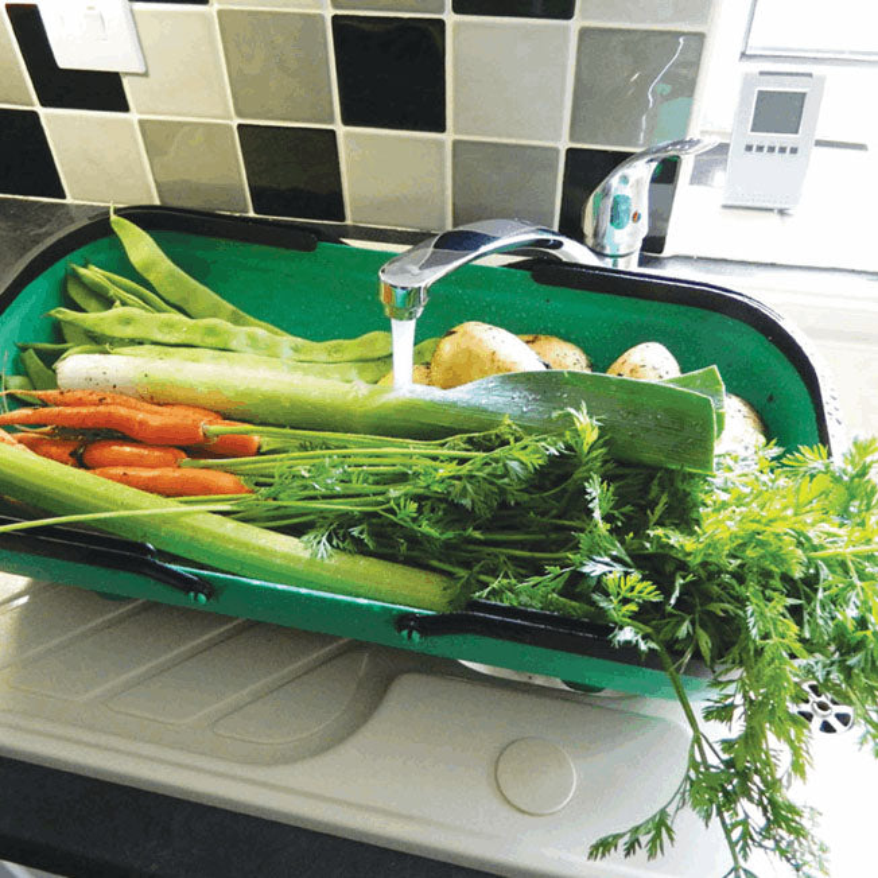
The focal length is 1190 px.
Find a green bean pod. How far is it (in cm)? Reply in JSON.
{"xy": [224, 337], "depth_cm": 83.8}
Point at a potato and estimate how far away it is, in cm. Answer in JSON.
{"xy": [480, 354], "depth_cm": 77.5}
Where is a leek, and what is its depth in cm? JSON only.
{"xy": [423, 408], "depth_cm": 71.3}
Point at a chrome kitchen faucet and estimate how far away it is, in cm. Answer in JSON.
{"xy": [489, 237], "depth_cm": 72.3}
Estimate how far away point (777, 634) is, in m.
0.582
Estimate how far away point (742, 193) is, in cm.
93.4
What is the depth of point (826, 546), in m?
0.604
